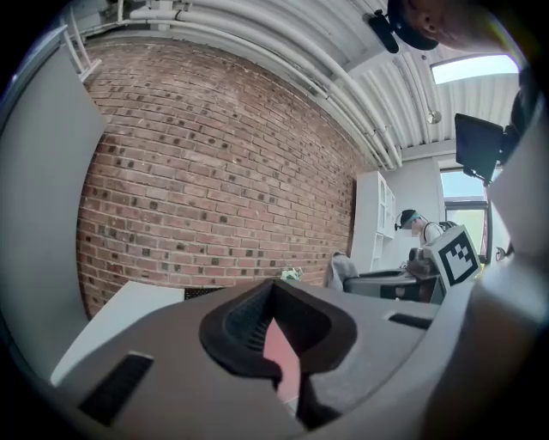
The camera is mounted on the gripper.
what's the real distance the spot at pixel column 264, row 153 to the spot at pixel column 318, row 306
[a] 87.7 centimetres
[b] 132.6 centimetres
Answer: a
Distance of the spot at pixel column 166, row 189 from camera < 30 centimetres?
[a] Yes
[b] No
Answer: b
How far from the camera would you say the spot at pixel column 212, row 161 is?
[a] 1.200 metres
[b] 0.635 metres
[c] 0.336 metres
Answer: b
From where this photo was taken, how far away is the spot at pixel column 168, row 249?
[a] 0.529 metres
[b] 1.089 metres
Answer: a
